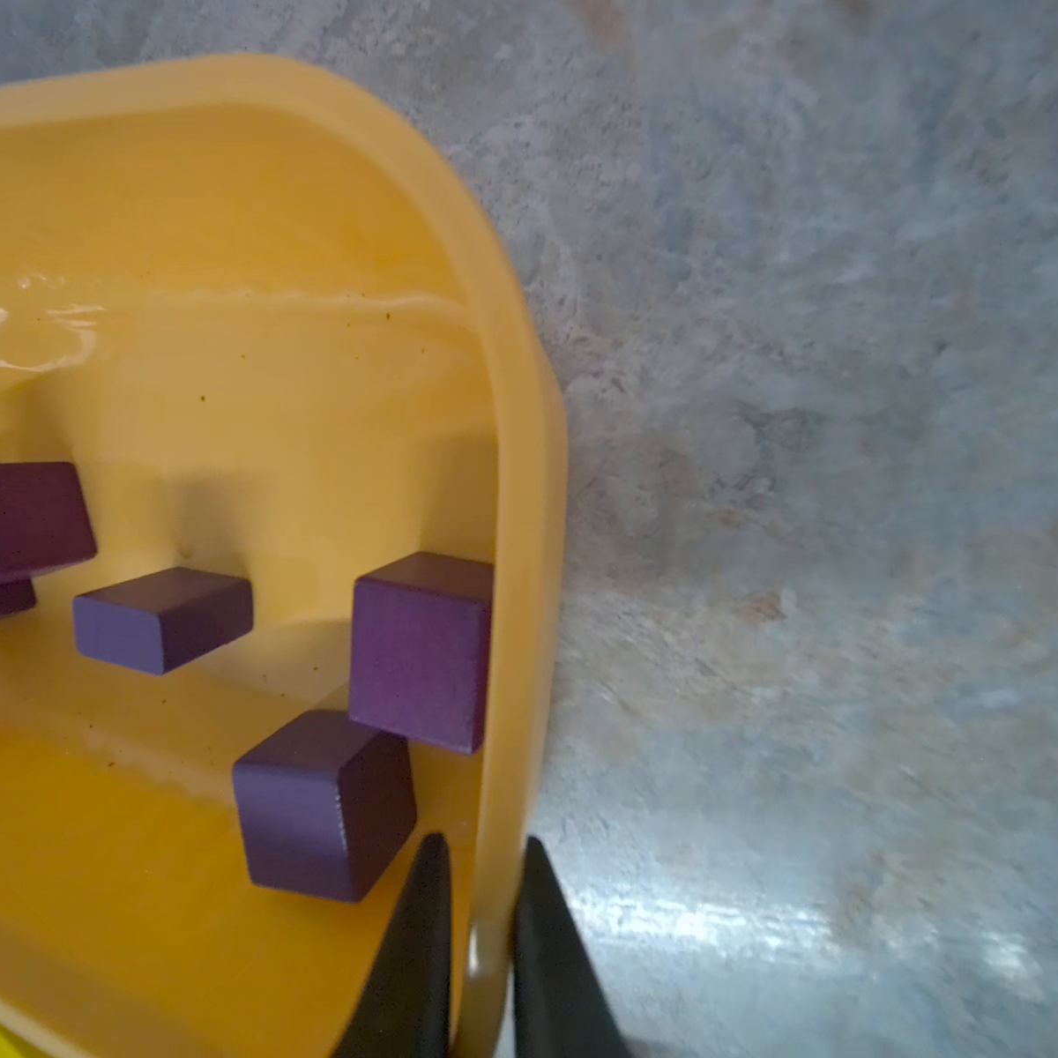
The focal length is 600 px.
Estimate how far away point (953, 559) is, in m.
0.100
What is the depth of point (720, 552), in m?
0.112
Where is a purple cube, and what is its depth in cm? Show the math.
Pixel: (325, 795)
Opposite edges: (239, 822), (413, 793)
Apparent span = √((413 - 239)² + (822 - 793)²) = 176 px
Physical span ≈ 3.8 cm
Distance = focal length · physical span / apparent span = 600 · 3.8 / 176 = 13.0 cm
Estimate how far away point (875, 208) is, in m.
0.098
